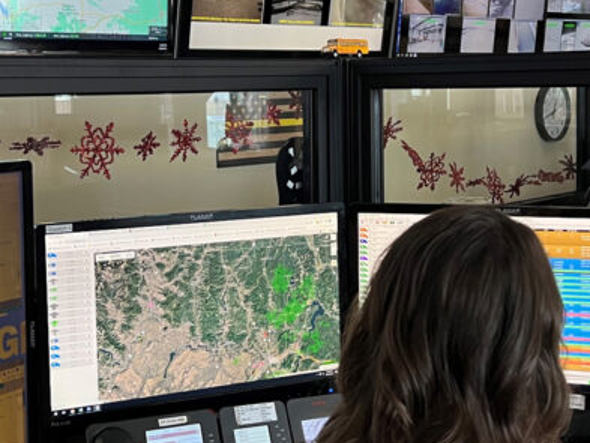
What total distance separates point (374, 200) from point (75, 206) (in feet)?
3.56

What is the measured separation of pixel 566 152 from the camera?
4.37m

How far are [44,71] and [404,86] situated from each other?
28.9 inches

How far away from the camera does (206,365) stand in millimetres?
1600

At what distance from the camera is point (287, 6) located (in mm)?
2653

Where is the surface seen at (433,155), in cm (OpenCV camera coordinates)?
(50, -24, 373)

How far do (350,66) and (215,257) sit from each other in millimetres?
677

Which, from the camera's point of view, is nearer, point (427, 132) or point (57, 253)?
point (57, 253)

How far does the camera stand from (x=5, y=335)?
1.48 m

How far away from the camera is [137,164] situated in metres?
2.80

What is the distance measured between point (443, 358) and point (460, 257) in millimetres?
92

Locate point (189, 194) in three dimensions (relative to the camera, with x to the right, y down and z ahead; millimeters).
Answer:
(-286, -74, 2765)

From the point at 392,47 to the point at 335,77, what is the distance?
1.06 metres

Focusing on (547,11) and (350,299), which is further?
(547,11)

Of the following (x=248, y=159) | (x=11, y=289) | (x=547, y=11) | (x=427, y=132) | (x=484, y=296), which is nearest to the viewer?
(x=484, y=296)

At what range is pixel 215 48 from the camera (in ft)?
8.16

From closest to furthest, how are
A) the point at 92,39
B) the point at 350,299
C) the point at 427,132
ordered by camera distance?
1. the point at 350,299
2. the point at 92,39
3. the point at 427,132

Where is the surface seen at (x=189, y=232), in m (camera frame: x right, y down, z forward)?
(-0.16, 0.02, 1.57)

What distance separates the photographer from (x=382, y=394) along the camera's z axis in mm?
926

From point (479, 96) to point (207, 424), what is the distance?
3.03 metres

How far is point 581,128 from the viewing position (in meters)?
4.47

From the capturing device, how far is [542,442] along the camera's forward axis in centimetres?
97

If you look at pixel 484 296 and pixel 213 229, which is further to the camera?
pixel 213 229
